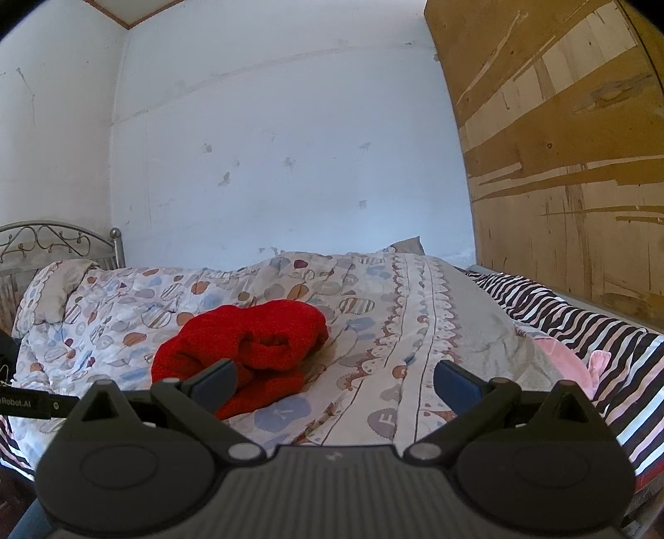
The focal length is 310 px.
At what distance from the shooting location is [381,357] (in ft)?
1.396

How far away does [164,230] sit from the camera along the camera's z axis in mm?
1777

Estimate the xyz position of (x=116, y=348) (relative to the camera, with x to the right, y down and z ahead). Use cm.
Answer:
(-52.1, 14.3, 58.6)

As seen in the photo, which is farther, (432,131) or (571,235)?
(432,131)

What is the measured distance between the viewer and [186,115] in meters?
1.641

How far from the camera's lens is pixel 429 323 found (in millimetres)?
523

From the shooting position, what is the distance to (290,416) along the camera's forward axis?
313mm

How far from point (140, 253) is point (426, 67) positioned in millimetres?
2246

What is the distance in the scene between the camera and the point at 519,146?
91.9 cm

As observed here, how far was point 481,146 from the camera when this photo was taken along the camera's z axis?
1263 mm

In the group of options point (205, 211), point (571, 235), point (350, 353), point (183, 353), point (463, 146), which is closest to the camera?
point (183, 353)

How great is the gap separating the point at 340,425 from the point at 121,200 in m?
2.294

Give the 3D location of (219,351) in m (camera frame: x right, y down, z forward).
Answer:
(-0.123, 0.067, 0.305)

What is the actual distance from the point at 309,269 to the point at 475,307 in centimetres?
48.1

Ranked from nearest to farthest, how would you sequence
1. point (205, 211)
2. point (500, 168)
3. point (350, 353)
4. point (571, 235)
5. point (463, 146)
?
point (350, 353)
point (571, 235)
point (500, 168)
point (463, 146)
point (205, 211)

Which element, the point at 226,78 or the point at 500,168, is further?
the point at 226,78

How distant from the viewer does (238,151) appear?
166.0cm

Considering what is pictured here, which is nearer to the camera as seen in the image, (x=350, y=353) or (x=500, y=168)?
(x=350, y=353)

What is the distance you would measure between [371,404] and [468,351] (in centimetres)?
16.5

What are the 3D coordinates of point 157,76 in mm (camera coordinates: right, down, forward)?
(-1342, -1594, 1602)

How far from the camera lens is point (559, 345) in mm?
364

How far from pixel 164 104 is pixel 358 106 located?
1.365m

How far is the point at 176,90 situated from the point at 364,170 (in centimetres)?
147.1
